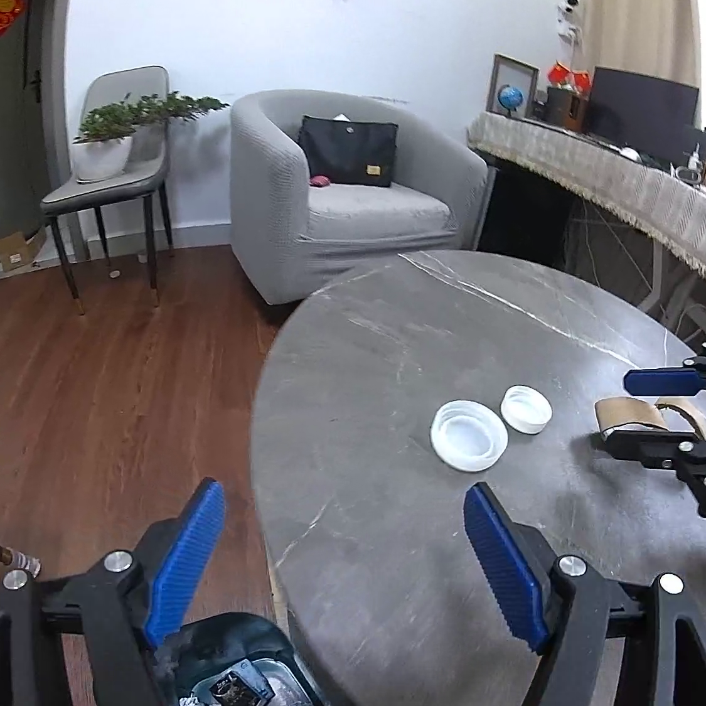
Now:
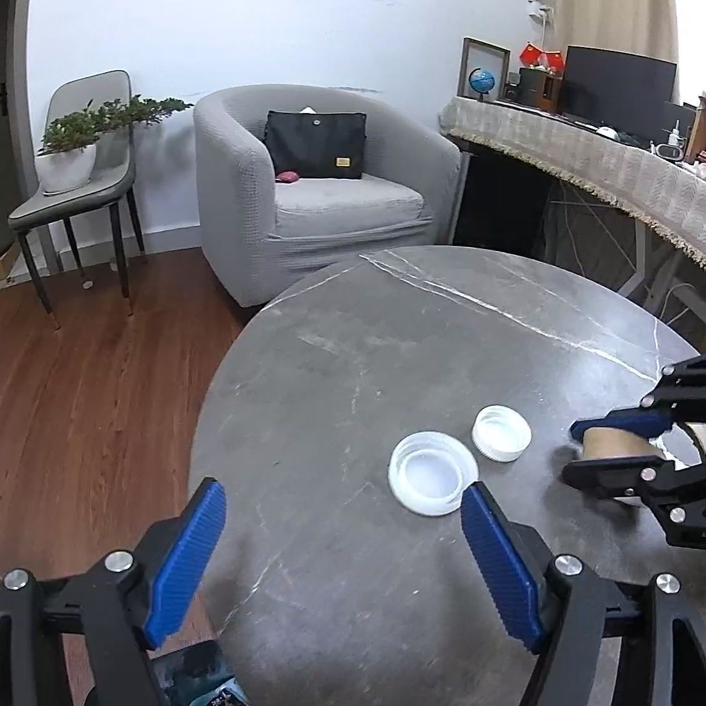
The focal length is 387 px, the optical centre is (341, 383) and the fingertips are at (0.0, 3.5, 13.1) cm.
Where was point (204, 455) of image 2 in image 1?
[266, 409]
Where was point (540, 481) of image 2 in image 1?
[559, 452]
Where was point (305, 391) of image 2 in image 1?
[356, 363]
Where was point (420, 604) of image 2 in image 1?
[459, 544]
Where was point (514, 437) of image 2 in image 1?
[537, 414]
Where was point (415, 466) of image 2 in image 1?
[454, 429]
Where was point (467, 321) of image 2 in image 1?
[494, 318]
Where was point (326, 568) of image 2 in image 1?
[377, 509]
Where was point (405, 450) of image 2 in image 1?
[445, 415]
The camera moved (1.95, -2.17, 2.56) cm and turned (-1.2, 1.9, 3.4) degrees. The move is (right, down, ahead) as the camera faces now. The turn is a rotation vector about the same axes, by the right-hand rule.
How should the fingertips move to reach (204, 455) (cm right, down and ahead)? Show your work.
In image 1: (266, 409)
Lens distortion: too large to triangulate
Depth ≈ 17.2 cm
Right of the camera ≈ -6.4 cm
Down from the camera ≈ 3.4 cm
From the fingertips = (right, down, depth) − fingertips = (-6.4, 3.4, 17.2) − (0.0, 3.5, 13.1) = (-6.4, -0.1, 4.1) cm
Is that point where the fingertips would close? no
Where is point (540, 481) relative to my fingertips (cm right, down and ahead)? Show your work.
In image 1: (559, 452)
Lens distortion: too large to triangulate
Depth ≈ 17.4 cm
Right of the camera ≈ 10.1 cm
Down from the camera ≈ 5.0 cm
From the fingertips = (right, down, depth) − fingertips = (10.1, 5.0, 17.4) − (0.0, 3.5, 13.1) = (10.1, 1.5, 4.3) cm
Is that point where the fingertips would close? no
